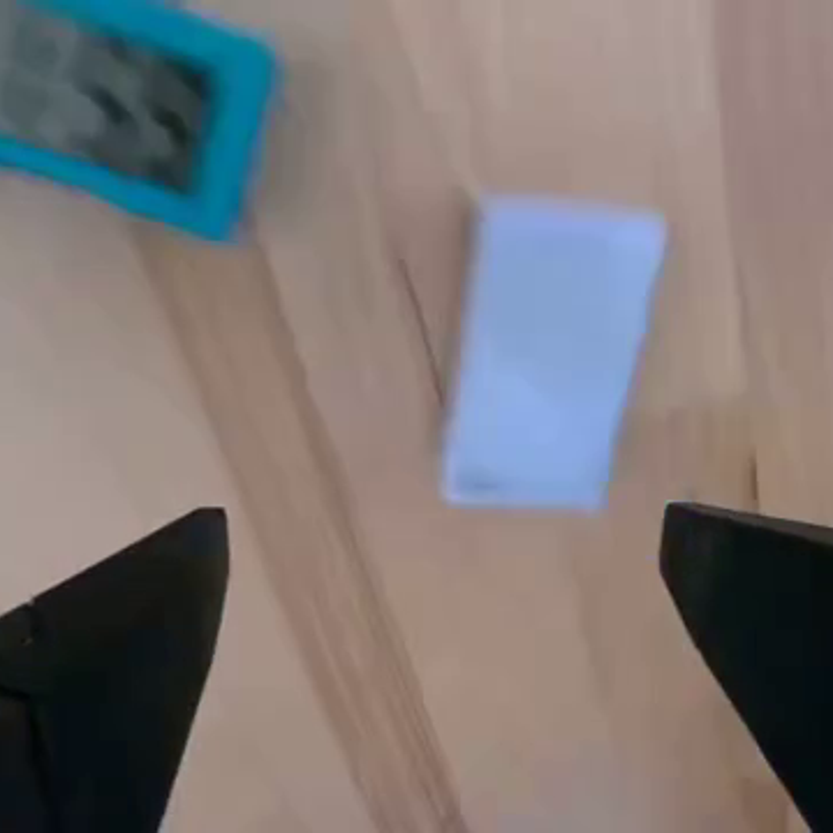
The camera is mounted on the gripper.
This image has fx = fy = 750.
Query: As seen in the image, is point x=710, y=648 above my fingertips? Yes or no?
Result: no
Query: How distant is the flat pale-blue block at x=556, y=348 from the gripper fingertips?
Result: approx. 5.6 centimeters
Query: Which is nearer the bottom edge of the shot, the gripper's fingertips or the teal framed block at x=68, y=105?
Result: the gripper's fingertips
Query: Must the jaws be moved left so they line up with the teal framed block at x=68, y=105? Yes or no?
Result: yes
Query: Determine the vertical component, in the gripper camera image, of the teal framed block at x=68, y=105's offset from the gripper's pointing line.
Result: up 6.0 centimeters
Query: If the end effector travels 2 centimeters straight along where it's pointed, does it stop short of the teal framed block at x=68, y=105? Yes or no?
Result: yes
